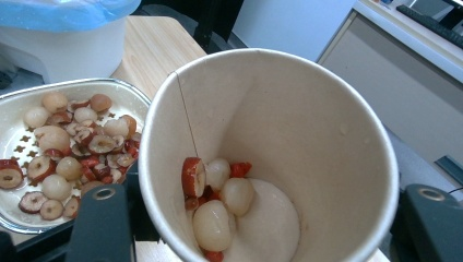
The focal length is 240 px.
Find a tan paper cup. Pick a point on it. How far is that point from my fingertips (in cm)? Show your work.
Where the fingertips would meet: at (249, 149), depth ~ 11.2 cm
Tan paper cup: at (273, 147), depth ~ 14.3 cm
Forward = object depth - fingertip depth = 14.3 - 11.2 = 3.1 cm
Right of the fingertips ~ 1.7 cm
Down from the fingertips ~ 0.2 cm
Straight-line distance = sqrt(forward**2 + right**2 + down**2) = sqrt(3.1**2 + 1.7**2 + 0.2**2) = 3.5 cm
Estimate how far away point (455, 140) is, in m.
1.080
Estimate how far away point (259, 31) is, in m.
1.720
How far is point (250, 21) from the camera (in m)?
1.746
